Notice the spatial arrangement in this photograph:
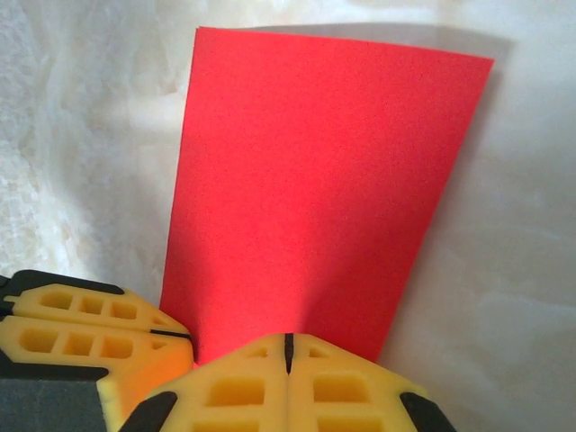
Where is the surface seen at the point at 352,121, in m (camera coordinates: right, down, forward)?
(0.016, -0.024, 0.087)

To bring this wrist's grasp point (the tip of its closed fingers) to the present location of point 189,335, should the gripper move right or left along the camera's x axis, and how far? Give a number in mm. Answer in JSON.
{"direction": "left", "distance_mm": 40}

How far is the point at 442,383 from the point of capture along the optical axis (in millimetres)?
81

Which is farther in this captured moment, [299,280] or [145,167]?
[145,167]

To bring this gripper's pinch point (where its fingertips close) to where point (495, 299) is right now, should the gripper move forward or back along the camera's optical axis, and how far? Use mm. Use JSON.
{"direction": "back", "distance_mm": 21}

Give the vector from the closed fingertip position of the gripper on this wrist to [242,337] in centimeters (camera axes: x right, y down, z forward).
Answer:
(-1.7, 0.6, 3.1)

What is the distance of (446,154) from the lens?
7.4 centimetres

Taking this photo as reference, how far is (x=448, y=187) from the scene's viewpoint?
0.075 meters

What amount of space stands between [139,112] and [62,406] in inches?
4.42

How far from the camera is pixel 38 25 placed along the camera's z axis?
21.5cm

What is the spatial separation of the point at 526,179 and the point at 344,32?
0.176ft

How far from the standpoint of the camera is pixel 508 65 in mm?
66

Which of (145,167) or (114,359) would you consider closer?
(114,359)

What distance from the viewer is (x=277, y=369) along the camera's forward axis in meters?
0.071

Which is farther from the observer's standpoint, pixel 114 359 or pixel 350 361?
pixel 114 359

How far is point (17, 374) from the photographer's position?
0.097 meters

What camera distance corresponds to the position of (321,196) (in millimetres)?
96

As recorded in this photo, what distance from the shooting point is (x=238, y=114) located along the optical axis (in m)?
0.113

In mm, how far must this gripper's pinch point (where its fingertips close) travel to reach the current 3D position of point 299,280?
21

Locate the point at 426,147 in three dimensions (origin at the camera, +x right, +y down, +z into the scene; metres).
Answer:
(0.030, -0.016, 0.077)

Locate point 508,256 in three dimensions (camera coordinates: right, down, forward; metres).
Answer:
(0.044, 0.007, 0.070)

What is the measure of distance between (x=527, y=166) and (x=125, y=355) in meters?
0.133

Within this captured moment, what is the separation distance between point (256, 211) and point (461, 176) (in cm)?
6.2

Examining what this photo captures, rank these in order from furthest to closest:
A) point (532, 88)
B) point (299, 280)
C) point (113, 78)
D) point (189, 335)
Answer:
point (113, 78) > point (189, 335) > point (299, 280) > point (532, 88)

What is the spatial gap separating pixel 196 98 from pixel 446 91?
3.38 inches

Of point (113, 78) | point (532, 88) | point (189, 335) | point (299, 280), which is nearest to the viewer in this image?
point (532, 88)

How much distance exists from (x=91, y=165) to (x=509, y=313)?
0.647ft
